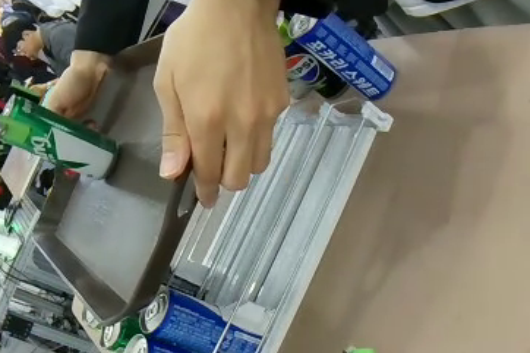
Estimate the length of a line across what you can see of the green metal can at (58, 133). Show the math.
Actual span ≈ 4.9 cm
Edge pixels: (46, 159), (67, 118)
Span in the image = √((67 - 46)² + (159 - 118)²) = 46 px
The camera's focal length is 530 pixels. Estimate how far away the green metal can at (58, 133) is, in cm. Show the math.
Distance = focal length × actual span / span in the image = 530 × 4.9 / 46 = 56.5 cm
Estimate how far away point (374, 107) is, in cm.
55.9
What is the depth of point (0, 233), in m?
2.54
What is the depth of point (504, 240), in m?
0.40
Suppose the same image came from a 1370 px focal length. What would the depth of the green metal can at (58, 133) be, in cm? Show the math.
Distance = focal length × actual span / span in the image = 1370 × 4.9 / 46 = 145.9 cm
